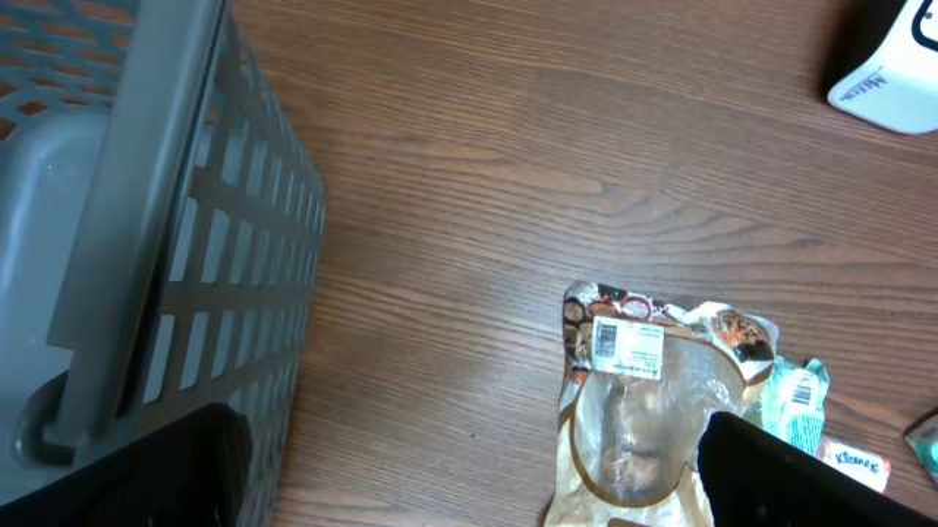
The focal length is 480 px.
Q: Is the white barcode label at column 626, row 341 too wide for gripper fingers that max out at 0.06 meters? True or false?
A: False
Q: Given the grey basket at column 164, row 195, is the white barcode label at column 626, row 341 left or right of it in the image?
A: Right
Q: Would getting the white barcode label at column 626, row 341 to the grey basket at column 164, row 195 involve moving it closer to the camera or farther from the camera?
A: Closer
Q: The grey basket at column 164, row 195 won't move. To reach it, does the white barcode label at column 626, row 341 go up or down in the image?
A: Up
